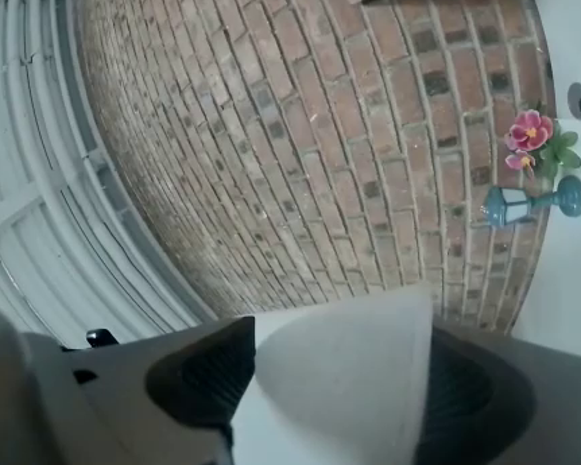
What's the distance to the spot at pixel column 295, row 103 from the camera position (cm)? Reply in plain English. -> The spot at pixel column 295, row 103 lies at roughly 39.2 centimeters from the camera.
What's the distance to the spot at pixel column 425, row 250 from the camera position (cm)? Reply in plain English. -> The spot at pixel column 425, row 250 lies at roughly 43.4 centimeters from the camera.
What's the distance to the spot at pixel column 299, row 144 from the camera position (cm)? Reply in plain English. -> The spot at pixel column 299, row 144 lies at roughly 44.5 centimeters from the camera.
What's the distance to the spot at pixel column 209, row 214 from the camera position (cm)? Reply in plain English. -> The spot at pixel column 209, row 214 lies at roughly 78.5 centimeters from the camera.
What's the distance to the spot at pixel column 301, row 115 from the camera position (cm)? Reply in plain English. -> The spot at pixel column 301, row 115 lies at roughly 40.2 centimeters from the camera.
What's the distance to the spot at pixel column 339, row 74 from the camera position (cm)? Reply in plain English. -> The spot at pixel column 339, row 74 lies at roughly 31.8 centimeters from the camera.
